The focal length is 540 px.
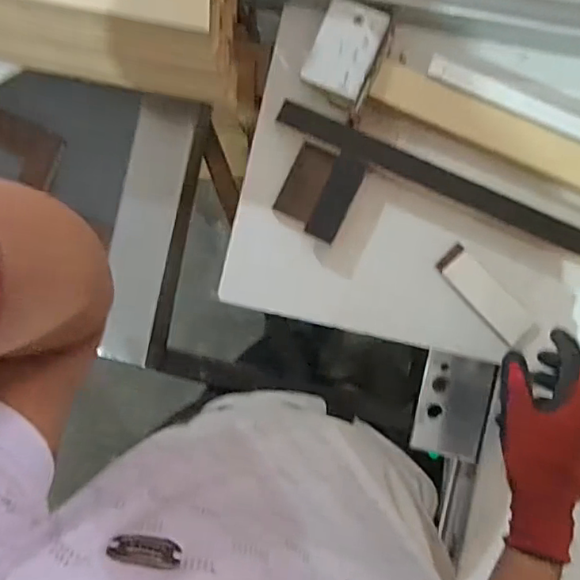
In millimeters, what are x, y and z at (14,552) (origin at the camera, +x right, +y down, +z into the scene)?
(-109, 104, 209)

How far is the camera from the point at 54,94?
0.891m

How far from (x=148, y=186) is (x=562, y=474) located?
0.508 meters

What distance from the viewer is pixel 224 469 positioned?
1.097ft

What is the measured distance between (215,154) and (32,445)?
51.5cm

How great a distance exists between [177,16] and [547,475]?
20.12 inches

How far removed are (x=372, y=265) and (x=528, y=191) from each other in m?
0.189

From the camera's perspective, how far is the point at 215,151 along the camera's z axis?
69.2 cm

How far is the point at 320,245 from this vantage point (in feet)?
1.915

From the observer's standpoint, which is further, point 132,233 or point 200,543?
point 132,233

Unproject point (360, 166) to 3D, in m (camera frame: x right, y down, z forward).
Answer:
(0.075, -0.131, 0.575)

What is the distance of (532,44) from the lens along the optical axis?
0.601m

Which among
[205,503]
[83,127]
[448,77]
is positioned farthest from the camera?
[83,127]

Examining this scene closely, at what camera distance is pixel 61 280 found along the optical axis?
0.217 m

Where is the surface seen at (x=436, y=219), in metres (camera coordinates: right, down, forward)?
(0.158, -0.076, 0.580)

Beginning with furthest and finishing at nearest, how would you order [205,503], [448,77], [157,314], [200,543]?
[157,314] → [448,77] → [205,503] → [200,543]

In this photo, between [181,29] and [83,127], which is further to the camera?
[83,127]

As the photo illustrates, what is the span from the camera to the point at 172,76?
1.775 feet

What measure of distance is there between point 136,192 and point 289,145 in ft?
0.614

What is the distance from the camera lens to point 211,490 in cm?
30.4

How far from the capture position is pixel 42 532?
0.743 feet

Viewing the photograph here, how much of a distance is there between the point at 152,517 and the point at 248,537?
0.049m

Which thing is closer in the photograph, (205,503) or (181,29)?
(205,503)
